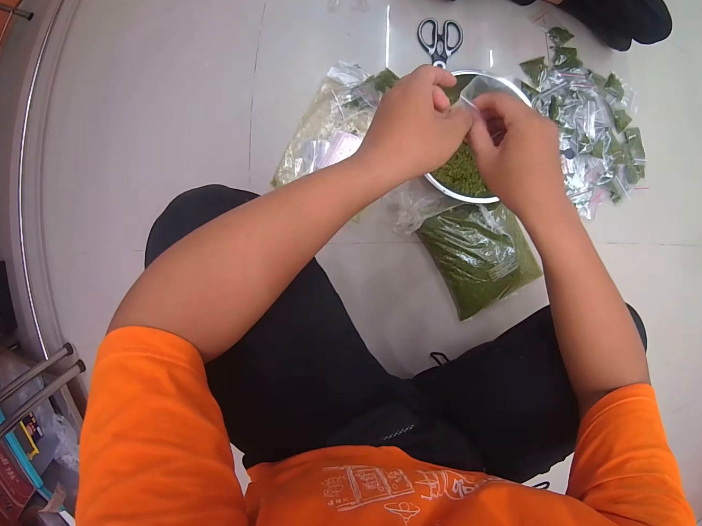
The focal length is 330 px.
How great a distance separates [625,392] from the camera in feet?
0.727

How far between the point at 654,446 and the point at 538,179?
0.279 metres

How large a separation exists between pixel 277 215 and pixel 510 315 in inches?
21.97

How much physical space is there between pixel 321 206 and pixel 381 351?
465mm

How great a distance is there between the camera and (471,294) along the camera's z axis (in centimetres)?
56.7

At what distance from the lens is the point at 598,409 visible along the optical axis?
0.236m

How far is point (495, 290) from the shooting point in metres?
0.557

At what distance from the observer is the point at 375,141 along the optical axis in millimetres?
261

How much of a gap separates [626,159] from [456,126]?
0.566 metres

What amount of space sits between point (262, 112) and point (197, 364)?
51.0cm

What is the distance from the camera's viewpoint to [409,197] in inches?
21.88

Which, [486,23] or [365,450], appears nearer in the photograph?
[365,450]

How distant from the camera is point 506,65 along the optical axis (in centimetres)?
50.7

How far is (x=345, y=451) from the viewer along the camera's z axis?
1.081 feet

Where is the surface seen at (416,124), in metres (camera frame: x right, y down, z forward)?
(0.050, -0.114, 0.248)

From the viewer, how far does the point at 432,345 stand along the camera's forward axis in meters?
0.642

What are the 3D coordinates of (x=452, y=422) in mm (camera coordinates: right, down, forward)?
(121, 204, 367)

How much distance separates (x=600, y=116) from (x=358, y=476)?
718mm

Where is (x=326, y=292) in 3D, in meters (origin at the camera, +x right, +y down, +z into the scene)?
(-0.028, 0.033, 0.374)
